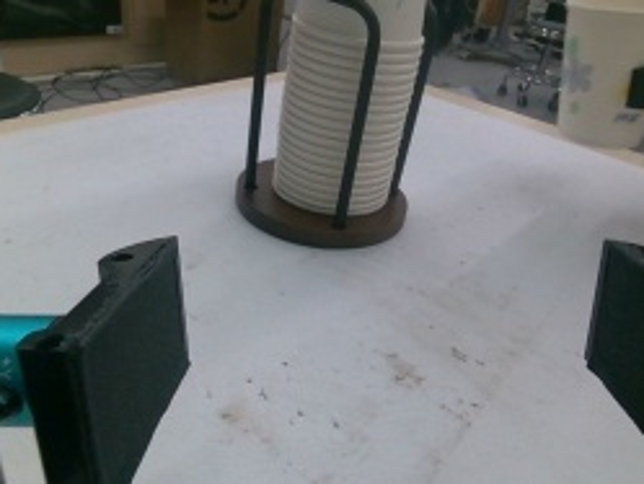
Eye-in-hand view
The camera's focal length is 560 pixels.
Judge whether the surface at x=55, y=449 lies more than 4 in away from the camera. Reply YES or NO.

NO

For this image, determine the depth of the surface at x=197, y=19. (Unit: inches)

101.5 in.

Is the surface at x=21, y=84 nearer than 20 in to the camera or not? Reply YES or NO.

NO

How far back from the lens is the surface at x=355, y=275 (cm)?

The camera is 29.9 cm from the surface at x=355, y=275.

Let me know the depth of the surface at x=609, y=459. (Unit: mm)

I'd estimate 209 mm.

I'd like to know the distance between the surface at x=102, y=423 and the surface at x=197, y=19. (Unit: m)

~2.757 m

